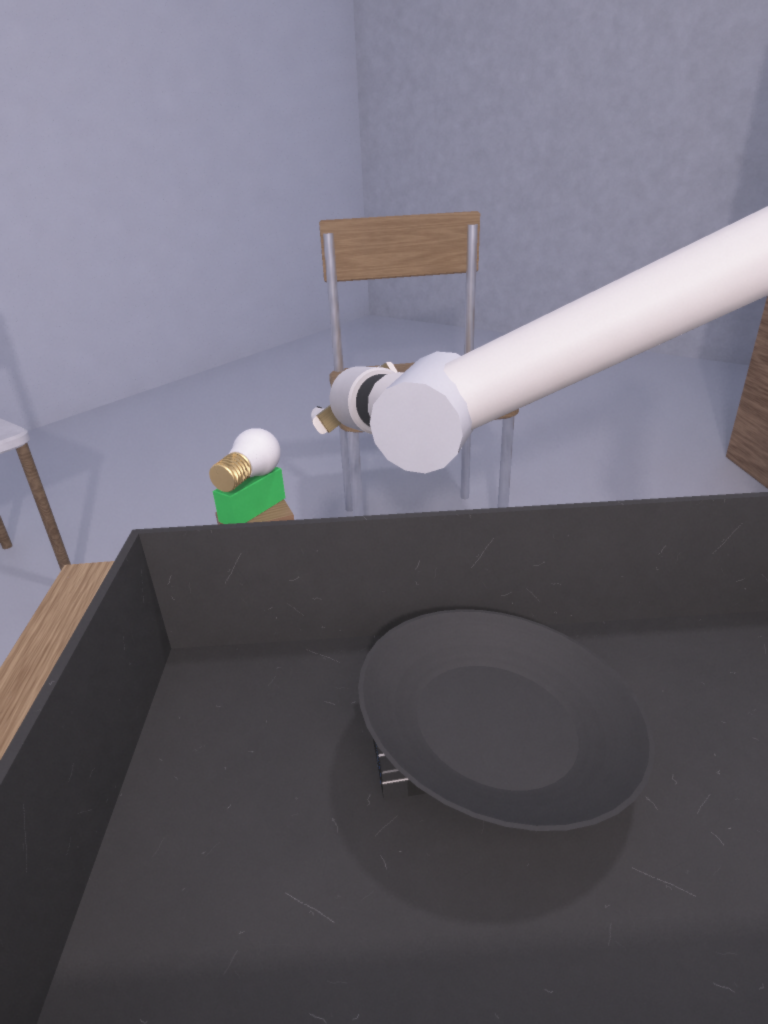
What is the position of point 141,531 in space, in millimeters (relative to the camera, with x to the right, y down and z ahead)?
(-187, 15, 479)

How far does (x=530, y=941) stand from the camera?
32.8cm

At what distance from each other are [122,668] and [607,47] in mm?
3544

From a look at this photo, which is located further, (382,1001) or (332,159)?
(332,159)

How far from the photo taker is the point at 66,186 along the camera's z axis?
257.5cm

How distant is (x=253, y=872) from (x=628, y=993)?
0.207 meters

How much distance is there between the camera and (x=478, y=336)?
3752mm

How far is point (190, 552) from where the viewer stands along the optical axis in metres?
0.488

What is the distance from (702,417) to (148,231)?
259.9 cm

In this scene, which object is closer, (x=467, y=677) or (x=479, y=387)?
(x=467, y=677)

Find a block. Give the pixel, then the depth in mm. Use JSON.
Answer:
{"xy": [250, 498], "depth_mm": 545}

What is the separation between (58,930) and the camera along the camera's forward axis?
33.0 centimetres

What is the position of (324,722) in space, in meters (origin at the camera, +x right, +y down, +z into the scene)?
(-0.044, 0.155, 0.460)

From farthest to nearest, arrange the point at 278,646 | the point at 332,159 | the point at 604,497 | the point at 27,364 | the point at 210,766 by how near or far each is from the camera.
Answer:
the point at 332,159 → the point at 27,364 → the point at 604,497 → the point at 278,646 → the point at 210,766

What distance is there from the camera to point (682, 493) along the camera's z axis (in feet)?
6.602

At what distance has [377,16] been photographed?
11.323ft

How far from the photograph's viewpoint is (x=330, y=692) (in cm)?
48.5

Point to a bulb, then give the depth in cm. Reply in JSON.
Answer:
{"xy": [246, 459], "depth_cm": 51.9}

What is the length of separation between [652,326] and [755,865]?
1.174 ft
